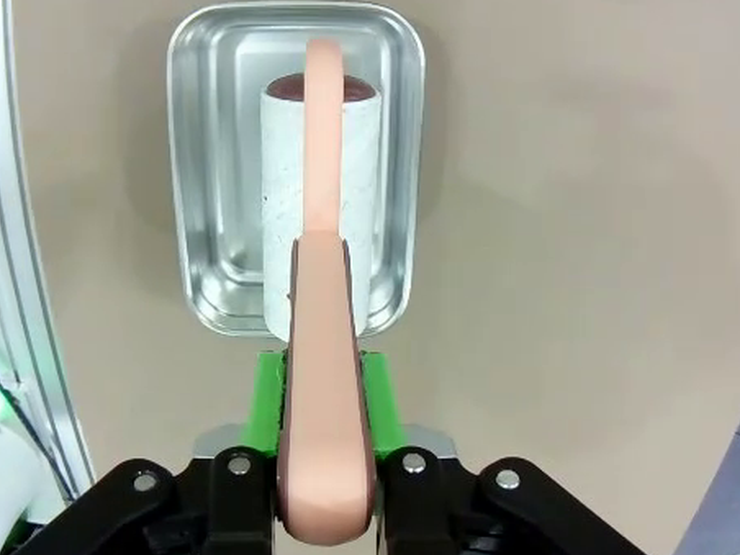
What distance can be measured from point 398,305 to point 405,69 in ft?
0.43

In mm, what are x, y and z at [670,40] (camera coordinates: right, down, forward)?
(199, -151, 333)

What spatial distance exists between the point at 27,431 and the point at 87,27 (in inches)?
19.67

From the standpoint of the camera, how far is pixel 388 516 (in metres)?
0.10

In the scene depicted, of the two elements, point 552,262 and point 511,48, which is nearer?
point 511,48

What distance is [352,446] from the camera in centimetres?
10.9

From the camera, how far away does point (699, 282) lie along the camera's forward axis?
41.4 cm

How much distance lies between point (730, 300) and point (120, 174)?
467 millimetres

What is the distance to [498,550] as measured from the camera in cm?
10.2

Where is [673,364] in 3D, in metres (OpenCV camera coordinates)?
(0.252, 0.074, 0.446)

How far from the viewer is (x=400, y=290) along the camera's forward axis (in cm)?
33.3

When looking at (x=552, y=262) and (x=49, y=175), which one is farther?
(x=552, y=262)

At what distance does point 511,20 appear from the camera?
1.063 feet

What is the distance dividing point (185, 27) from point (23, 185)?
335mm

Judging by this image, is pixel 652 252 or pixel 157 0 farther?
pixel 652 252

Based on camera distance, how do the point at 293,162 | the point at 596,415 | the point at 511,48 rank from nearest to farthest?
the point at 293,162 < the point at 511,48 < the point at 596,415

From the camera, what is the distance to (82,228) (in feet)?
1.19

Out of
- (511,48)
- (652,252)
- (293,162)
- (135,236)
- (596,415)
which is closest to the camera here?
(293,162)

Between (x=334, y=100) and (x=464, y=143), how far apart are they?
0.20 meters

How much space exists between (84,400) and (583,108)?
418 mm

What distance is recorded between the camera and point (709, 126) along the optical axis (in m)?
0.36

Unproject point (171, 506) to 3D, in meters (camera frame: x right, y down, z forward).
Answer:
(-0.034, 0.041, 0.095)

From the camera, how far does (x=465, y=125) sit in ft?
1.15
